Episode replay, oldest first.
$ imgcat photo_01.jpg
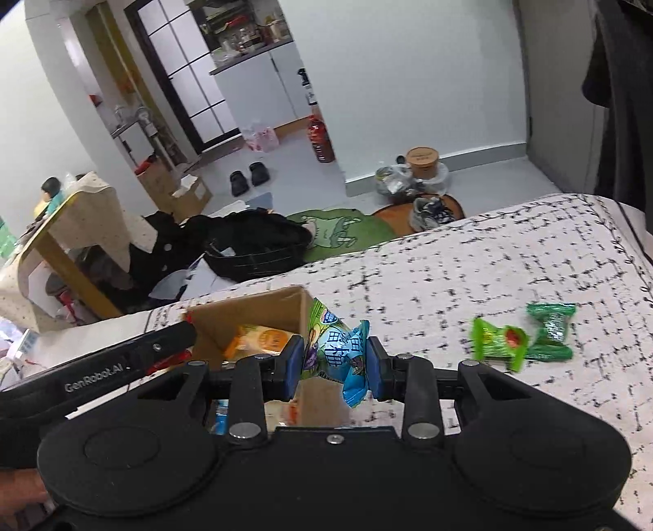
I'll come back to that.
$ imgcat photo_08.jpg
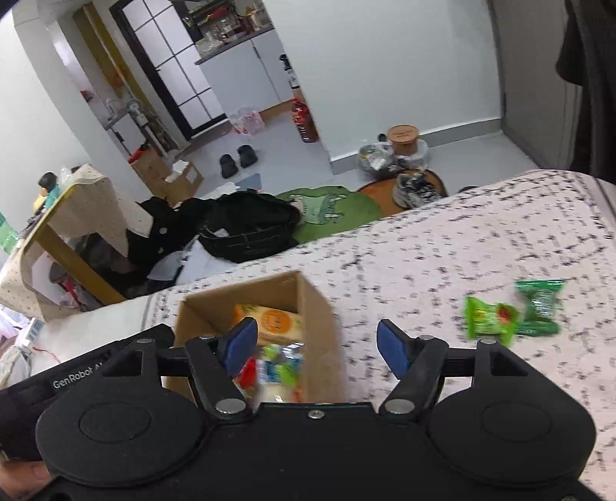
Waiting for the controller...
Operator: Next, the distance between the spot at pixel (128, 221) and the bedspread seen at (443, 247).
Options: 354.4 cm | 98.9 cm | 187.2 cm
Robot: 98.9 cm
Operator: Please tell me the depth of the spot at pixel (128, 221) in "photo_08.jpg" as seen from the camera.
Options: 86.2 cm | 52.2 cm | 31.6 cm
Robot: 86.2 cm
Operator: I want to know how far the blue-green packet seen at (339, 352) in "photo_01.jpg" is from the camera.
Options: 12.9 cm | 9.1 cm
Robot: 12.9 cm
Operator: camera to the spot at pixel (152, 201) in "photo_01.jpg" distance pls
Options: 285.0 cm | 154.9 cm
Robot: 154.9 cm
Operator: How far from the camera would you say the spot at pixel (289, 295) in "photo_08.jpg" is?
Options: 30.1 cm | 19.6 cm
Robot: 30.1 cm
